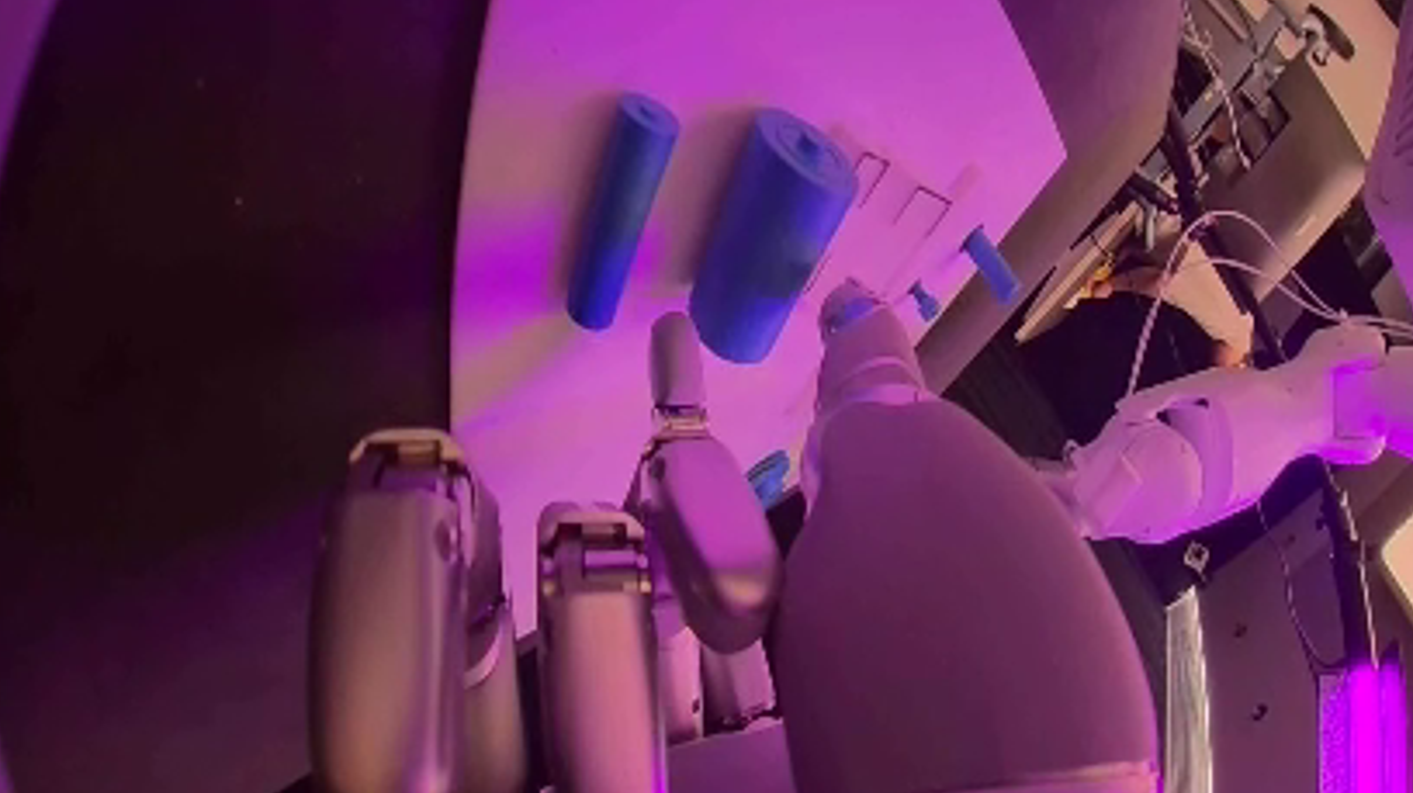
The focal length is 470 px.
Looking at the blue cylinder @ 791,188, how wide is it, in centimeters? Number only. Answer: 3.0
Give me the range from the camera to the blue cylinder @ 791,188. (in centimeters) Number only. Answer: 11.4
